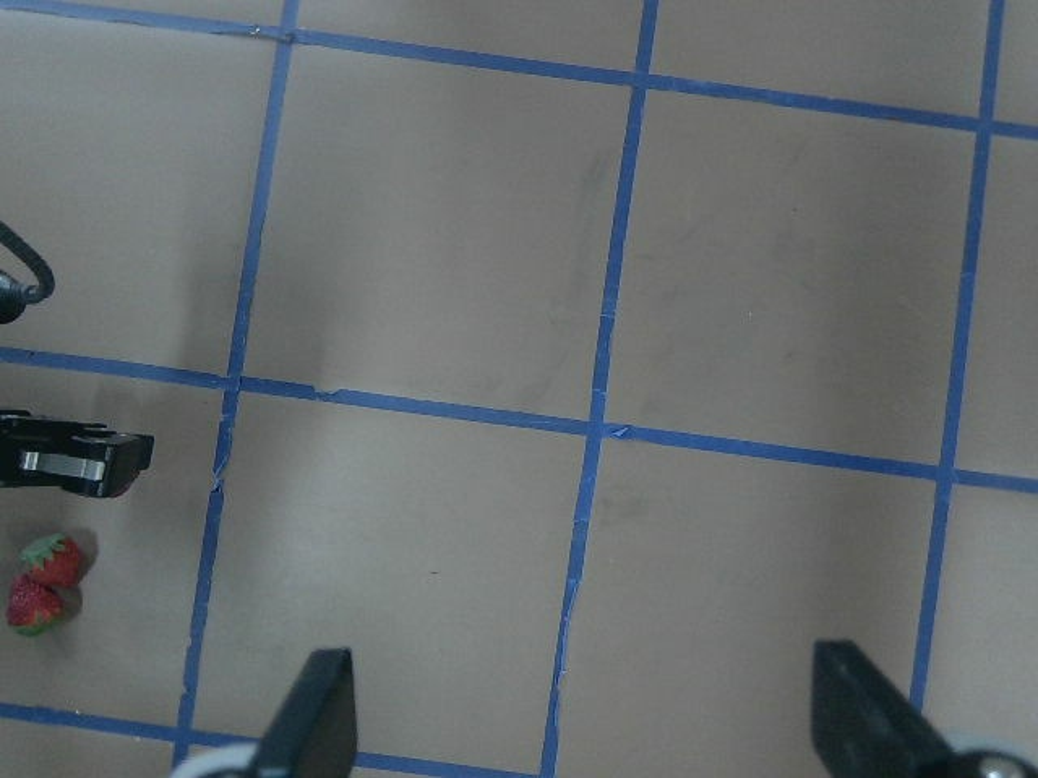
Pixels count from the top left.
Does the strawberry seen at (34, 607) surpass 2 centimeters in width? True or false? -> true
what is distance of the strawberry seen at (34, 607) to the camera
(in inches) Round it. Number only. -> 18
